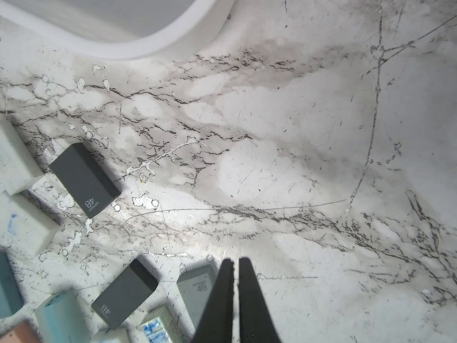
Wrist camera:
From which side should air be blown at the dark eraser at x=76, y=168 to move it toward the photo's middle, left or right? left
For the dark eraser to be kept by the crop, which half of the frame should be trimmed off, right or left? right
